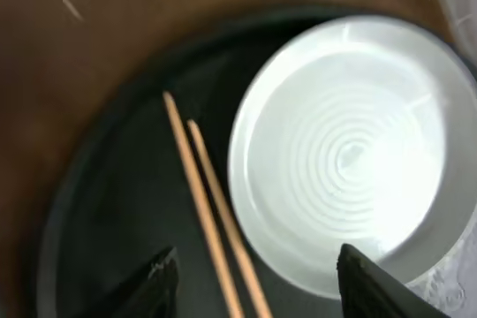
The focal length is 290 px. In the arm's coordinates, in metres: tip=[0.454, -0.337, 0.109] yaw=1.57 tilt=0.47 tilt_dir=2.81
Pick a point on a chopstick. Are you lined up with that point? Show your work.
Chopstick: pixel (244, 261)
Where the gripper would land: (236, 210)
Error right in the picture: about 0.006 m
Error up in the picture: about -0.038 m
Picture right, in the arm's axes = (cos(yaw), sin(yaw)) = (cos(1.57), sin(1.57)) = (0.001, 1.000)
Picture up, in the arm's axes = (-sin(yaw), cos(yaw)) = (-1.000, 0.001)
Move = error right * picture right + error up * picture up = 0.006 * (0.001, 1.000) + (-0.038) * (-1.000, 0.001) = (0.038, 0.006) m
New position = tip + move = (0.454, -0.337) + (0.038, 0.006) = (0.492, -0.331) m
Distance to move = sqrt(0.038^2 + 0.006^2) = 0.038 m
Lined up (within 0.02 m)? 0.038 >= 0.02, so no
